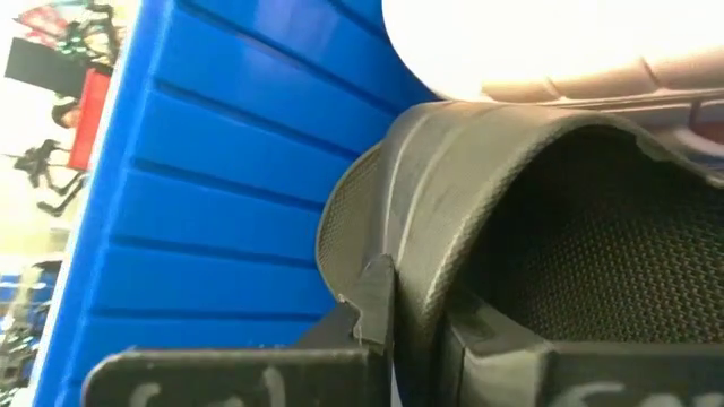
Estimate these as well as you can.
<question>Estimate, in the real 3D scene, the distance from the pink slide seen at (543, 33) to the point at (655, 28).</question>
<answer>2.9 centimetres</answer>
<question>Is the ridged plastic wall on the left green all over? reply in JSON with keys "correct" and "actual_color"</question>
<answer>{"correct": false, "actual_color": "blue"}</answer>
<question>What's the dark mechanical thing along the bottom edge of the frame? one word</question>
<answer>Gripper</answer>
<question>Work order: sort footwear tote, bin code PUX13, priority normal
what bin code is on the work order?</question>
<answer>PUX13</answer>
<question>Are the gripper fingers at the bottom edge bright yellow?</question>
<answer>No, they're dark.</answer>
